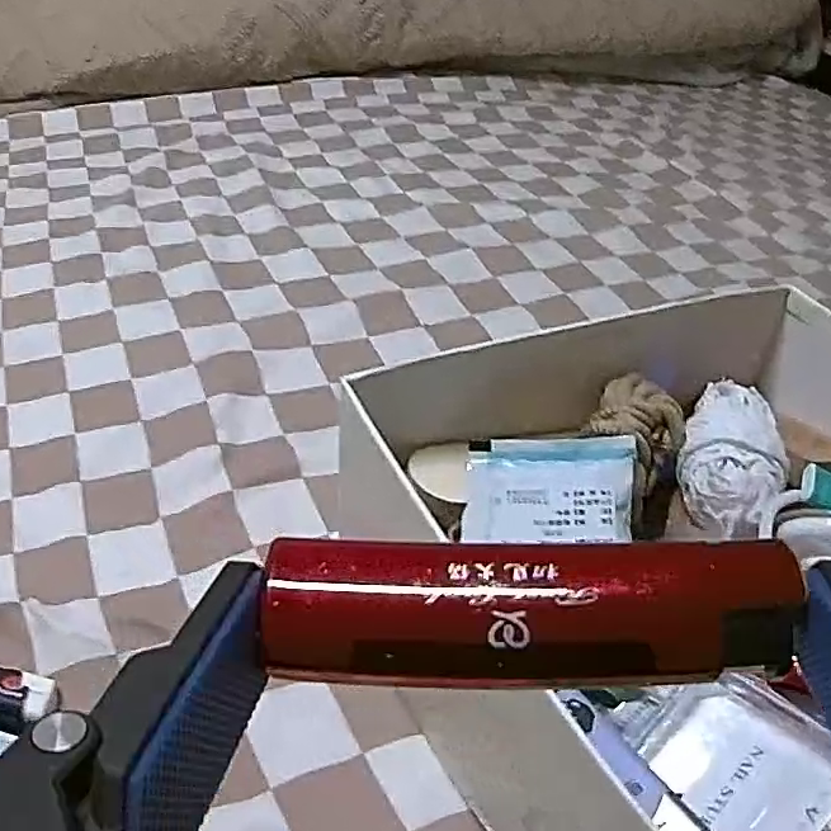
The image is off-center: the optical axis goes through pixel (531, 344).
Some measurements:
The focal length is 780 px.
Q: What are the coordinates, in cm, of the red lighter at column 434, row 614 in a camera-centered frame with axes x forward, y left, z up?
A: [10.1, 1.3, -3.3]
